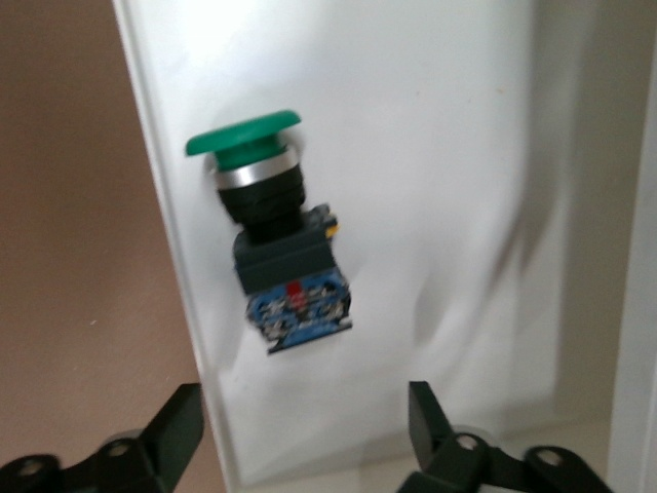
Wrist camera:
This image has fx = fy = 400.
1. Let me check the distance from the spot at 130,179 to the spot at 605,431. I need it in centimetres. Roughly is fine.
~30 cm
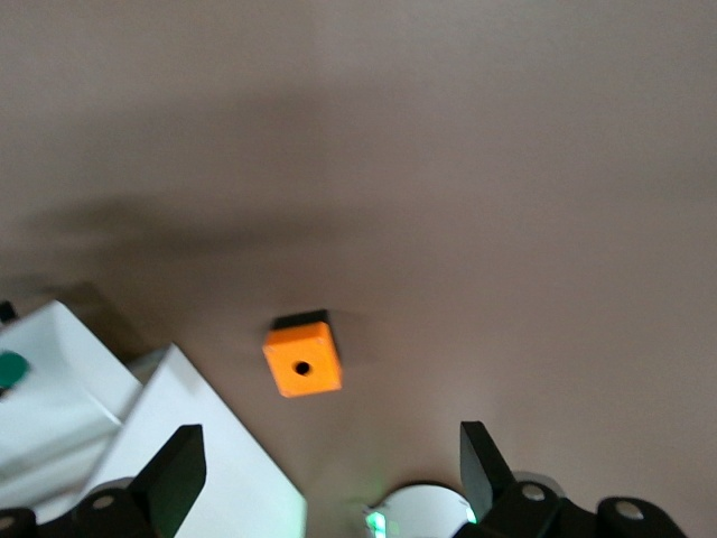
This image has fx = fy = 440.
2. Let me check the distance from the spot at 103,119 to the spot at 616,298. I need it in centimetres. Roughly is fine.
~63 cm
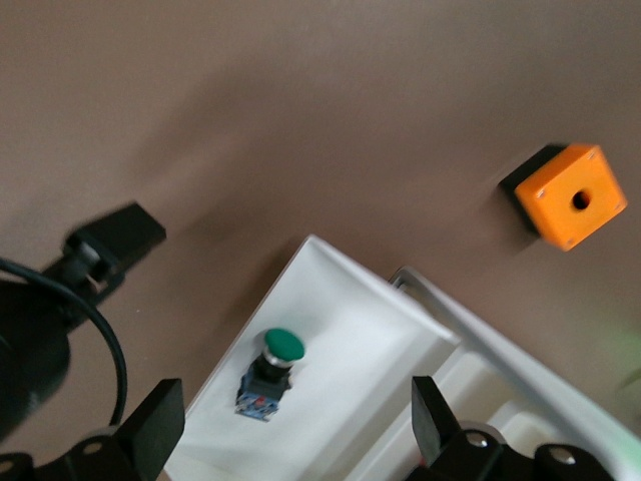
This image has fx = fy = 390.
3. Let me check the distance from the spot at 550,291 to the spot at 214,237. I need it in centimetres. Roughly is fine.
~41 cm
